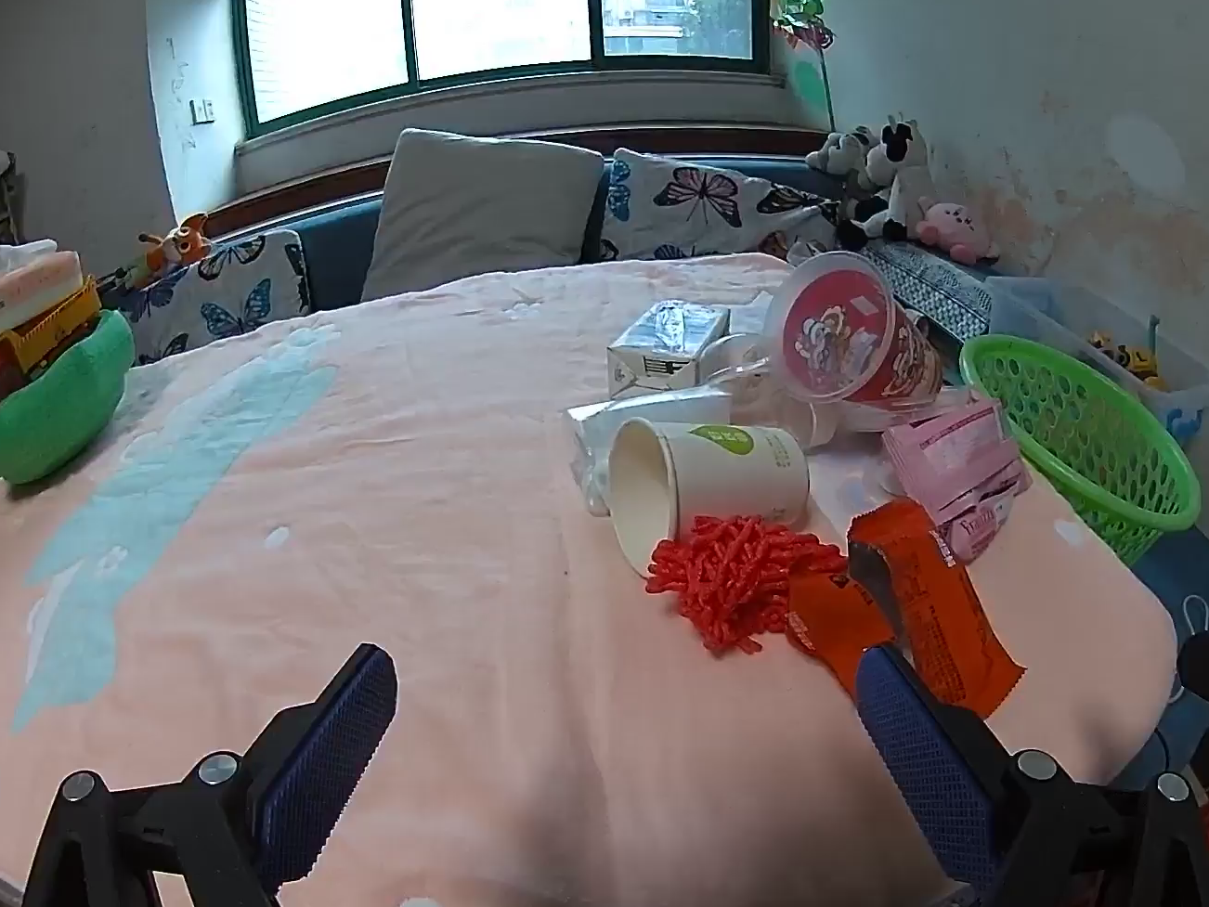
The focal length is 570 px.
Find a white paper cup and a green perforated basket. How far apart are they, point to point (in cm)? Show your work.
White paper cup: at (671, 473), depth ≈ 23.4 cm
Green perforated basket: at (1111, 457), depth ≈ 43.7 cm
Difference across the image ≈ 49.6 cm
Depth difference = 43.7 - 23.4 = 20.3 cm
Distance = √(difference across the image² + depth difference²) = √(49.6² + 20.3²) = 53.6 cm
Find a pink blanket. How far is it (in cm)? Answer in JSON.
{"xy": [589, 809], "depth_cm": 18.7}
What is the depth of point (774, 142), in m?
1.542
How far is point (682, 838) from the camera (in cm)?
17.5
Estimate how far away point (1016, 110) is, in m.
0.840
